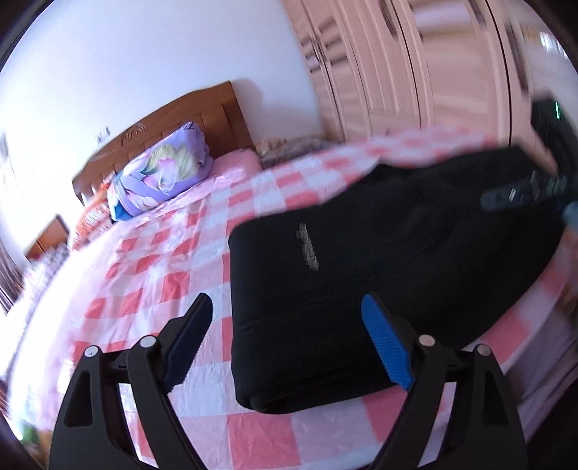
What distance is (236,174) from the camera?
41.18 inches

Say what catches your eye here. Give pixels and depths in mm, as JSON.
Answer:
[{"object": "black pants", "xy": [379, 274], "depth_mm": 164}, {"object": "checked bed", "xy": [152, 274], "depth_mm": 343}]

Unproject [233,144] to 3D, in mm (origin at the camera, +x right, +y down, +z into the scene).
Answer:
(-399, -700, 1529)

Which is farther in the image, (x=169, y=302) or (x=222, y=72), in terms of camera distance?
(x=222, y=72)

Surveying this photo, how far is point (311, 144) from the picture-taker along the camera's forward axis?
1.47 meters

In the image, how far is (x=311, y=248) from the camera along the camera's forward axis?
0.21 meters

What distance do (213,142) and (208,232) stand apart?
133.6 cm

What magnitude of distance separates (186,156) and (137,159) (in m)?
0.37

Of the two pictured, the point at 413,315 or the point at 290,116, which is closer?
the point at 413,315

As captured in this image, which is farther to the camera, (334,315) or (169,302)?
(169,302)

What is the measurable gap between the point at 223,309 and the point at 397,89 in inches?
38.15

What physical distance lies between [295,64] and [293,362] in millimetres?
1932

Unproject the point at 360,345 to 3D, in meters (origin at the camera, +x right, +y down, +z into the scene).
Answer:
(0.046, 0.067, 0.123)

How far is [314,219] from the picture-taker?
0.808 feet

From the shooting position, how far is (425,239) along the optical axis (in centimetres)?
17.0

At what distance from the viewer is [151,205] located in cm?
107.7

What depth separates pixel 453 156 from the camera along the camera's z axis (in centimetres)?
30.5

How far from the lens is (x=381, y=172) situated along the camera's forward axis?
32.0 centimetres
